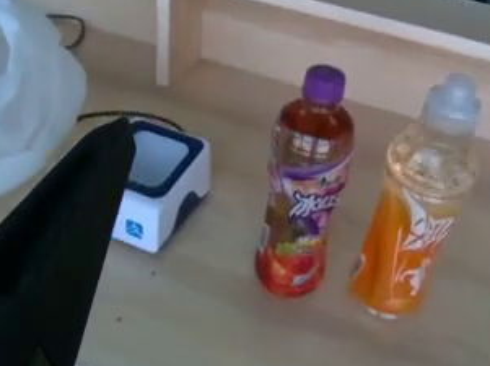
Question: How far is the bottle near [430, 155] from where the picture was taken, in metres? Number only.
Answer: 0.325

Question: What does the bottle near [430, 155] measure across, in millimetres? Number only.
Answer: 50

